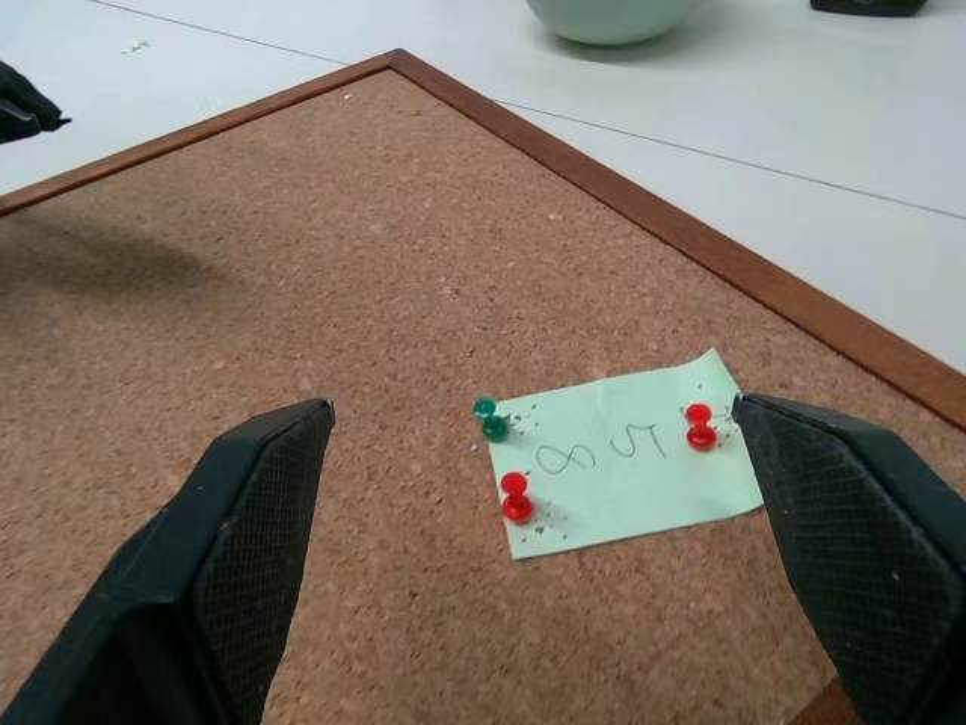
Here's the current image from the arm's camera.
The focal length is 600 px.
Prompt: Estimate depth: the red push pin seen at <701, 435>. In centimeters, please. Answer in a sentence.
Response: The distance from the camera to the red push pin seen at <701, 435> is 16.2 cm.

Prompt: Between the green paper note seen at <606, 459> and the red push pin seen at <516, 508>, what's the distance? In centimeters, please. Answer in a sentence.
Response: The green paper note seen at <606, 459> and the red push pin seen at <516, 508> sit about 3.0 cm from each other.

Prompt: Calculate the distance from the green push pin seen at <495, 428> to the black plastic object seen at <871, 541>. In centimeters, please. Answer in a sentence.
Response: A string stretched from the green push pin seen at <495, 428> to the black plastic object seen at <871, 541> would measure 10.9 cm.

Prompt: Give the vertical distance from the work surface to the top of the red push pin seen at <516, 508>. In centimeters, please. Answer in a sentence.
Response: Measured up from the work surface, the highest point of the red push pin seen at <516, 508> is at 2.7 cm.

